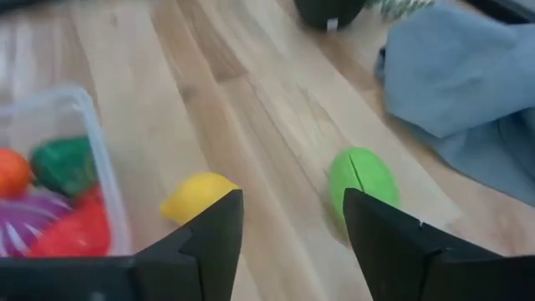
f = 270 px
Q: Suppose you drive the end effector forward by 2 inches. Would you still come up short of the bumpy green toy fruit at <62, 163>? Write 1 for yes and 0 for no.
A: 1
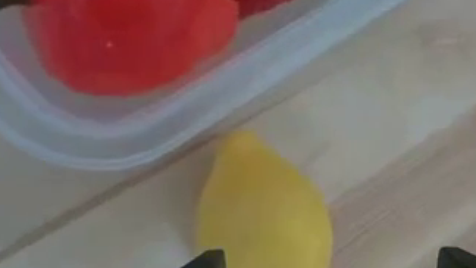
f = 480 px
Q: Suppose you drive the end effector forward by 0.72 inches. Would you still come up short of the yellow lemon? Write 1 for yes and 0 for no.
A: 1
